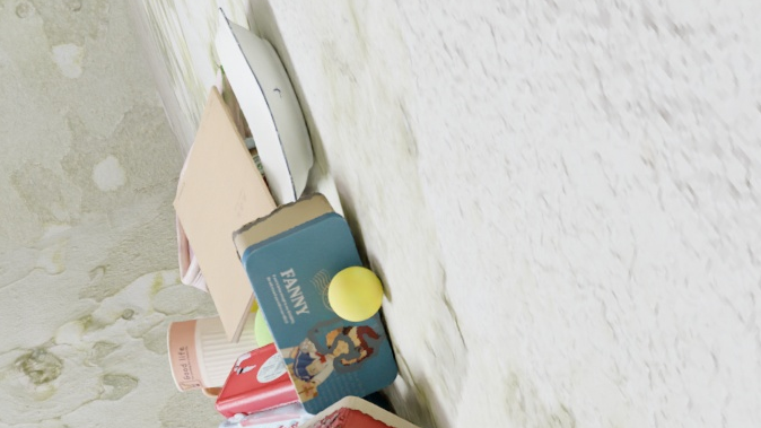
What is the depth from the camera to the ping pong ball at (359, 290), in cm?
76.2
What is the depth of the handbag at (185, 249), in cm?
112.2
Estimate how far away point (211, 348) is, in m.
1.185
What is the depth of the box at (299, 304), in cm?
81.5
